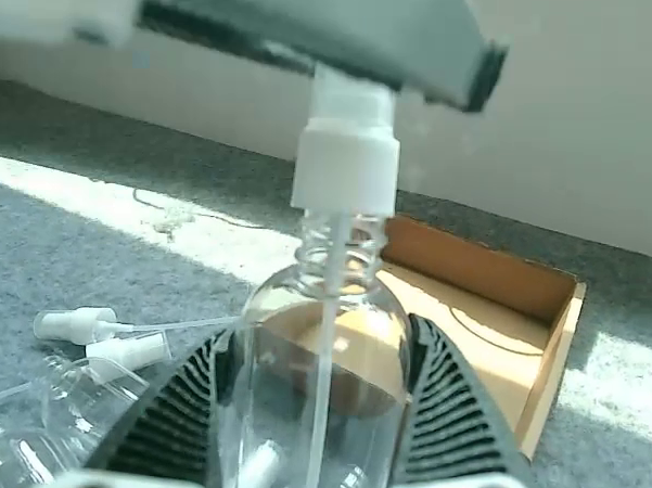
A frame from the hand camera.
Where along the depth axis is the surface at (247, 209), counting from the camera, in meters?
0.436 m
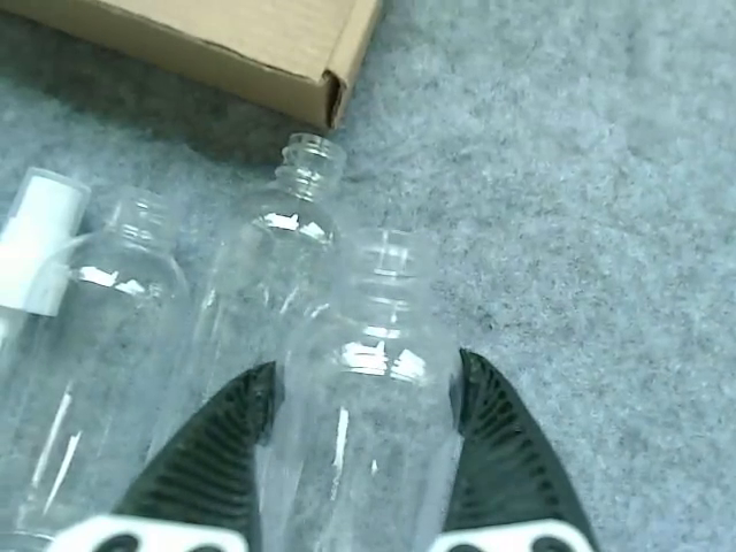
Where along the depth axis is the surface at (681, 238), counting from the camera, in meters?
0.187 m
